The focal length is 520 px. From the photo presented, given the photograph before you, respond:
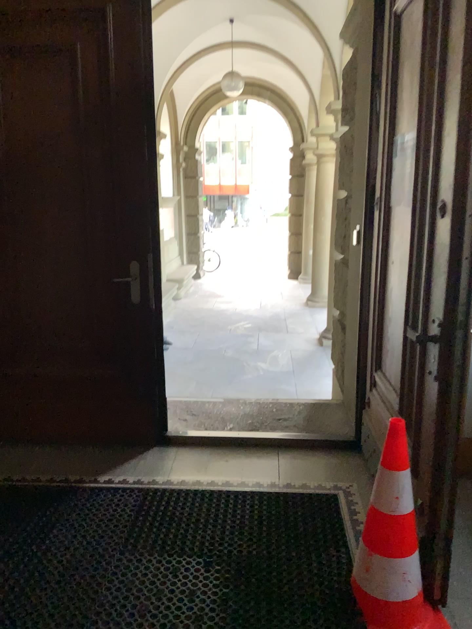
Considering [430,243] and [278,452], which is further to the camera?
[278,452]

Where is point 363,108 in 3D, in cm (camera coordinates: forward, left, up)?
(302, -74, 115)

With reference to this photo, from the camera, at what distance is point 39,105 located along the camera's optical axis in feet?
9.33

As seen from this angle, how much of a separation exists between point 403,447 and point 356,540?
1.48 feet

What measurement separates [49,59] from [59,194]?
0.70m

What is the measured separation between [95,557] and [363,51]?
2871 millimetres

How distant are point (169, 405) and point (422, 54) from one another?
8.94ft

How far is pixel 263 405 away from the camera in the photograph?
374cm

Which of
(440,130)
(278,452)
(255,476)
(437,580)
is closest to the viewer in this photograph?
(440,130)

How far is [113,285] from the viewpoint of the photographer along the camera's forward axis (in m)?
3.02

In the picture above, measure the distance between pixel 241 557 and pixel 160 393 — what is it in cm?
124

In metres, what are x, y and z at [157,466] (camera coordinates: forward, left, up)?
(2.94, 0.44, -0.89)

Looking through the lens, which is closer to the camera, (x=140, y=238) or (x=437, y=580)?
(x=437, y=580)

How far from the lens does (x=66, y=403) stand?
3176mm

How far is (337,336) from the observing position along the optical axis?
11.3 feet

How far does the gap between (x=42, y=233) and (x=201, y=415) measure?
5.09ft

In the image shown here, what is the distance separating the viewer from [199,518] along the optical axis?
2467mm

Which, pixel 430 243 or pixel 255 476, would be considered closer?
pixel 430 243

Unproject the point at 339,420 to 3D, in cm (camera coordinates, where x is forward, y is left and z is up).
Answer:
(337, -67, -73)

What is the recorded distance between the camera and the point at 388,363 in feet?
7.75

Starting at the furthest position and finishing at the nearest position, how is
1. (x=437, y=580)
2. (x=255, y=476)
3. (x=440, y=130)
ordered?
(x=255, y=476) > (x=437, y=580) > (x=440, y=130)

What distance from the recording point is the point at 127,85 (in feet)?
9.06

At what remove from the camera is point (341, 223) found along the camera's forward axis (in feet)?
10.8
